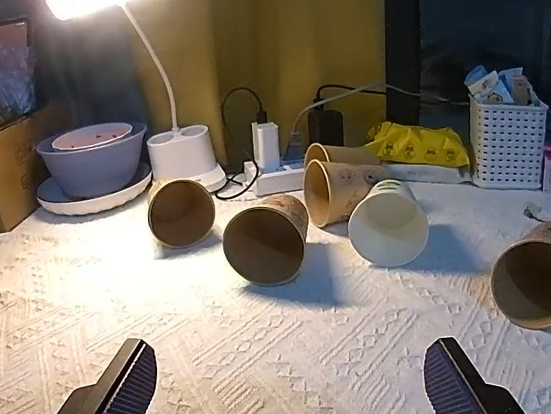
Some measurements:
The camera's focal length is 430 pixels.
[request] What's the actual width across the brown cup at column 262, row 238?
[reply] A grasp on the brown cup at column 262, row 238 requires a jaw opening of about 7.2cm.
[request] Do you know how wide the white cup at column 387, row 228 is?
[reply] A gripper closing on the white cup at column 387, row 228 needs an opening of about 6.9cm.
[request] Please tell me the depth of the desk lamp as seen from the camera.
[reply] Along the camera's viewing axis, the desk lamp is 57.4cm out.
